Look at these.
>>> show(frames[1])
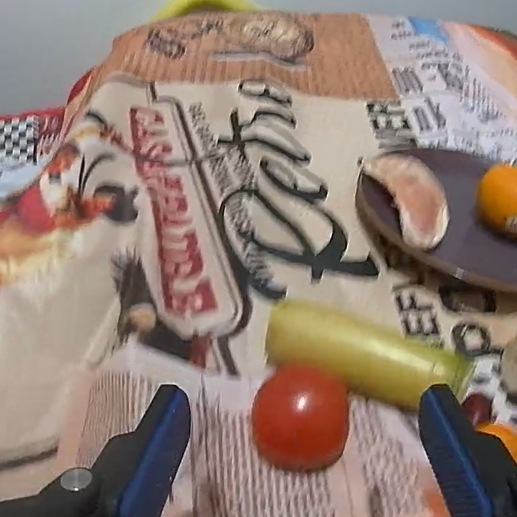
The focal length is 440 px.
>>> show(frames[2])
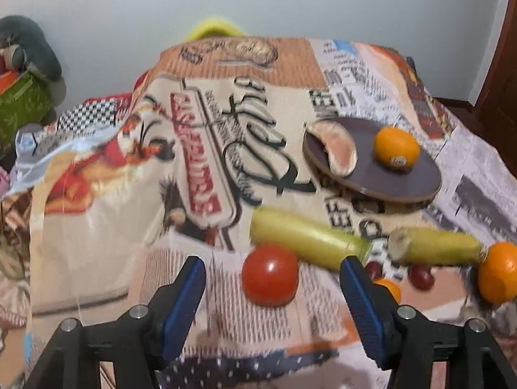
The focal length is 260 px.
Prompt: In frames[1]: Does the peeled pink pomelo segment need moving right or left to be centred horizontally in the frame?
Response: left

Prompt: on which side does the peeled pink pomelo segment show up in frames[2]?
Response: right

